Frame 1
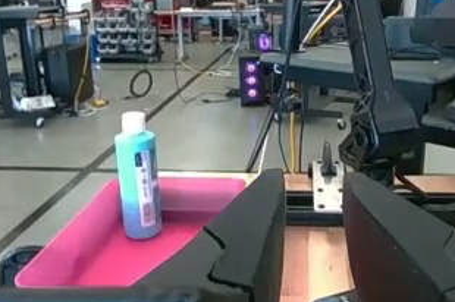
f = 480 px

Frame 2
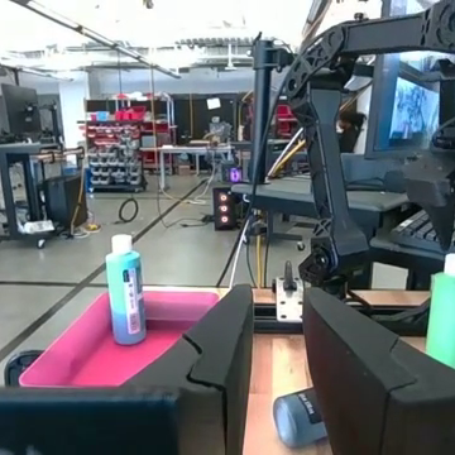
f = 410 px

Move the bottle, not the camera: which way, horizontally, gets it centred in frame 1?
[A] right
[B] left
[A] right
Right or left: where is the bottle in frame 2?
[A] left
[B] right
[A] left
